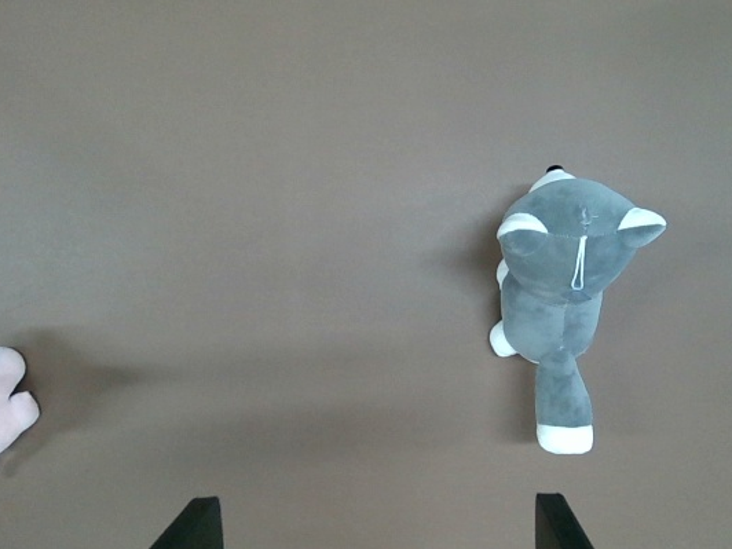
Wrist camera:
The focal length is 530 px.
Horizontally, the husky near x=573, y=310 is offset from the gripper to the right.
The end-effector-frame vertical offset from the gripper line to the husky near x=573, y=310 comes out to 21 mm up.
The approach depth from the fingertips to the husky near x=573, y=310 is about 336 mm.
